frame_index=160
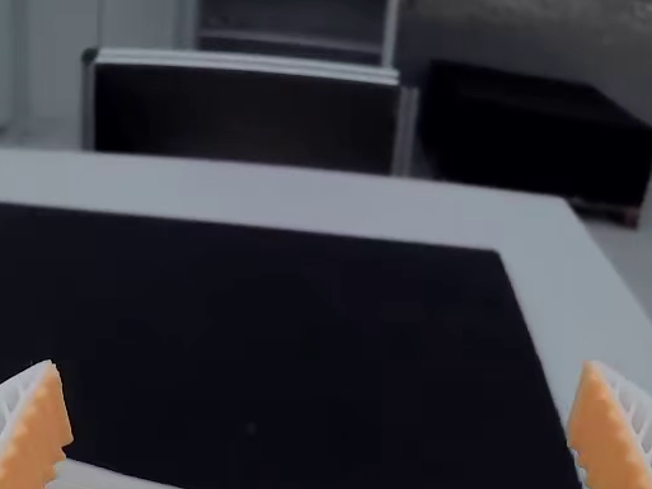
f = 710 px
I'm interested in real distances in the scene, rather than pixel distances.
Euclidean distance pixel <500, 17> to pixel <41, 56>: 264cm
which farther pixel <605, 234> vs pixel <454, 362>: Pixel <605, 234>
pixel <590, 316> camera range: 73cm
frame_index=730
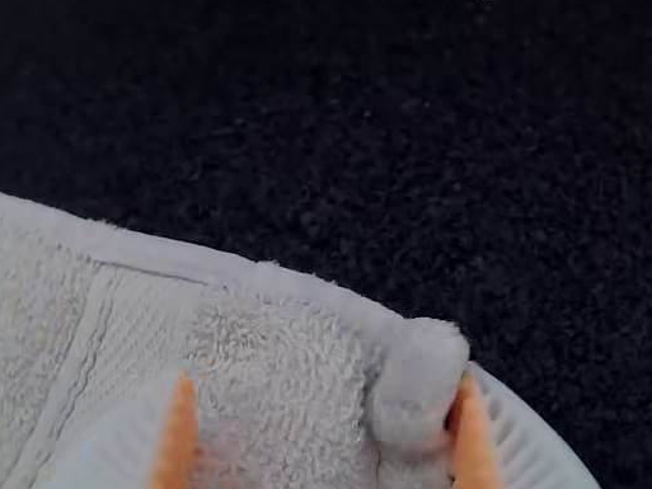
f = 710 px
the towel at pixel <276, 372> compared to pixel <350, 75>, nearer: The towel at pixel <276, 372>
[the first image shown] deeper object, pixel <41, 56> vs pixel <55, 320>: Pixel <41, 56>
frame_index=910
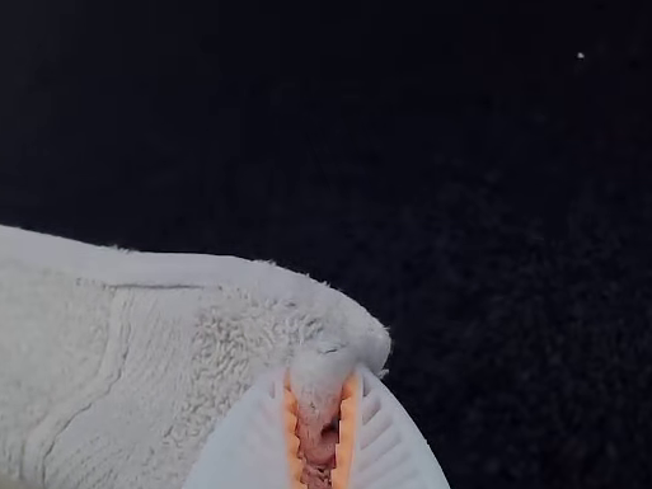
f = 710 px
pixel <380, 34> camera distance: 29cm
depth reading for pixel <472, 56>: 27cm
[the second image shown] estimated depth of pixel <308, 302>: 12cm
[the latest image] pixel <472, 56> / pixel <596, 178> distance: 8cm
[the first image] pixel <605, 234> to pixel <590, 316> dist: 242cm
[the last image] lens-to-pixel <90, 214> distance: 28cm
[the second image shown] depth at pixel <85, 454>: 9cm
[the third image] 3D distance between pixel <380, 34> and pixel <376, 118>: 5cm
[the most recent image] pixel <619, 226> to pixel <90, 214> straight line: 21cm
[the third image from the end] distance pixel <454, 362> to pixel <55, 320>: 37cm
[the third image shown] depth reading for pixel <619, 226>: 21cm
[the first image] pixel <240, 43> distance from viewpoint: 371cm
